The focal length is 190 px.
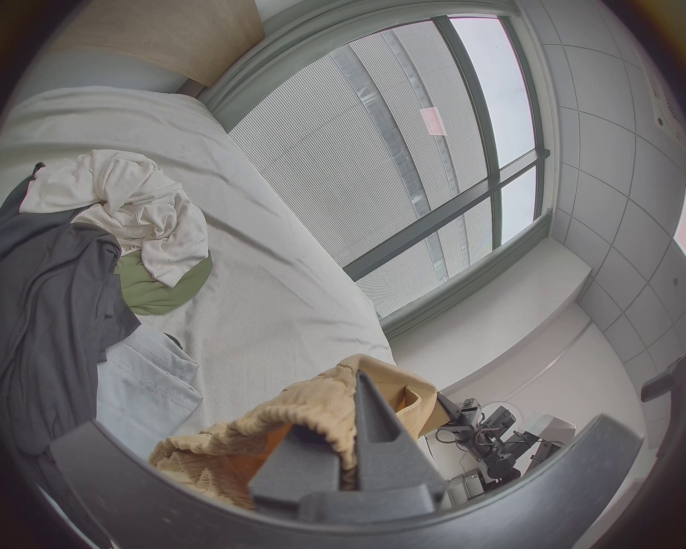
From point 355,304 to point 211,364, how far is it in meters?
0.976

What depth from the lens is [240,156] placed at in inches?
28.98

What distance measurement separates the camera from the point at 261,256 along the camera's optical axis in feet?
1.658

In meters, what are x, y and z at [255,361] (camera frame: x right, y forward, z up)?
(-0.162, 0.305, -0.160)

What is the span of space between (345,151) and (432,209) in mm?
881

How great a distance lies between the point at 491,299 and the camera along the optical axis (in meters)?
1.758

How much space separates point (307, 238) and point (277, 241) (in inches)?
15.10

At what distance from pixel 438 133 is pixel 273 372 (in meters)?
1.629

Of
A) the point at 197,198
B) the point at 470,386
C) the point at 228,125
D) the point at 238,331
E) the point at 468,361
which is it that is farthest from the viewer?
the point at 470,386

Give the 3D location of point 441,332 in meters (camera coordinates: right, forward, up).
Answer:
(1.109, 1.896, -0.643)

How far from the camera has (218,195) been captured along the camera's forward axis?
0.440 m

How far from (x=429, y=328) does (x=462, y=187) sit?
1.523 meters

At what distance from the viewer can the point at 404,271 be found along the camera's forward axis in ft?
5.475

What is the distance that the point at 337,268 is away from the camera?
4.253 feet

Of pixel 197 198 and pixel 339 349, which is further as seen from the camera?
pixel 339 349

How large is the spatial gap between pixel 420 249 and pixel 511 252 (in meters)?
1.258

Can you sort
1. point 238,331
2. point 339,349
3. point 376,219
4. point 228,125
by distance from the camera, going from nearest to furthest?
point 238,331 < point 339,349 < point 228,125 < point 376,219

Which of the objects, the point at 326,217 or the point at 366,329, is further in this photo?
the point at 326,217

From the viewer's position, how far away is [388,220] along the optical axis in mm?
1435

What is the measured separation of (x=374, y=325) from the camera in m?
1.335

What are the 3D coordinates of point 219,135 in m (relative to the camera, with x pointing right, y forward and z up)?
(-0.561, 0.619, 0.633)

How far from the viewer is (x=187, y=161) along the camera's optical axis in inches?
14.25

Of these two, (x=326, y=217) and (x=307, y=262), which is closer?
(x=307, y=262)
